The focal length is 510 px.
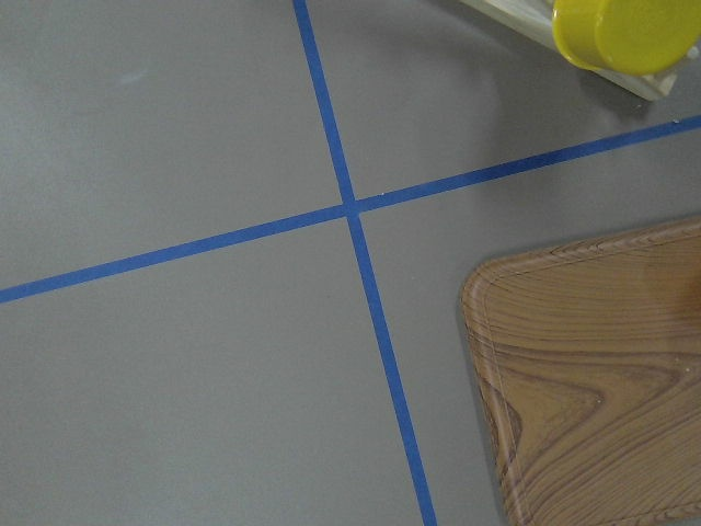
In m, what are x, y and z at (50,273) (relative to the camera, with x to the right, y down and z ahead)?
(-0.234, 0.006, 0.396)

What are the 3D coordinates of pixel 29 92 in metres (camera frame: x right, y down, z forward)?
(-0.254, -0.136, 0.400)

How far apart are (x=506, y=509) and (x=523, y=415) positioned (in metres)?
0.072

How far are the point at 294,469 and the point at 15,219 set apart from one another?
292 mm

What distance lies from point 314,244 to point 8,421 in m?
0.275

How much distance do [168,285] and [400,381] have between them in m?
0.195

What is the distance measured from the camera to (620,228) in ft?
1.294

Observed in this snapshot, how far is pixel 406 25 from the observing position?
0.399 m

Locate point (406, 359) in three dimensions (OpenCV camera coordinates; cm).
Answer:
(4.4, 7.3, 39.2)

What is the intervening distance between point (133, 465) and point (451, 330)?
267 millimetres

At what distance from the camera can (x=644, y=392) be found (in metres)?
0.376

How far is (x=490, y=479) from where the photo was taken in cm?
38.9

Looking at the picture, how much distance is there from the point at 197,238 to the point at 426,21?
247 mm

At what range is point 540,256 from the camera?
1.247 feet

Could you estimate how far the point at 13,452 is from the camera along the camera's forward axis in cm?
39.3

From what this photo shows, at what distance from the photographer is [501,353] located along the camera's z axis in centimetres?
37.8

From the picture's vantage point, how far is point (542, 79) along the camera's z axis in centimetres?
39.8

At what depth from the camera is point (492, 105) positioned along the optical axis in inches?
15.65
